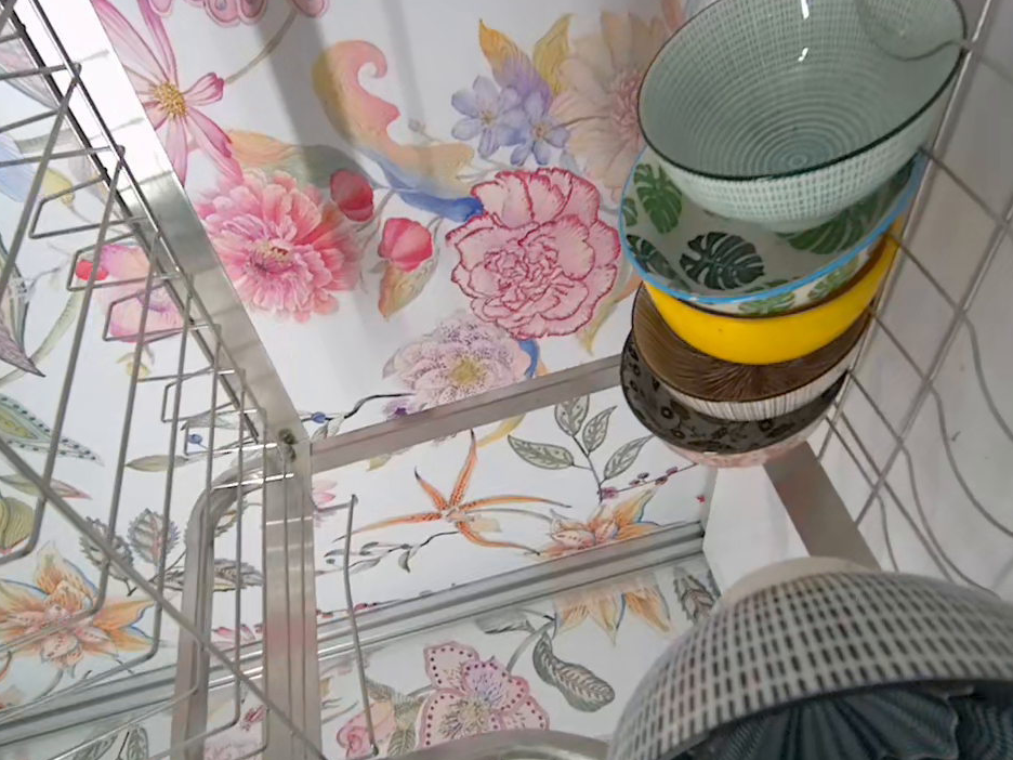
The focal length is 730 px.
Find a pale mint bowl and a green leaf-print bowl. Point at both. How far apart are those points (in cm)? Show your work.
Pale mint bowl: pixel (797, 90), depth ≈ 30.9 cm
Green leaf-print bowl: pixel (732, 266), depth ≈ 29.3 cm
Difference in the image plane ≈ 8.0 cm
Depth difference = 30.9 − 29.3 = 1.6 cm
Distance = √(difference in the image plane² + depth difference²) = √(8.0² + 1.6²) = 8.2 cm
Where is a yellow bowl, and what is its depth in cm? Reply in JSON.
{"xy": [781, 338], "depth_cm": 30.1}
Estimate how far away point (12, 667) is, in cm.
78.9
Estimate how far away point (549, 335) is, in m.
0.606
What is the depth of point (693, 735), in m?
0.119
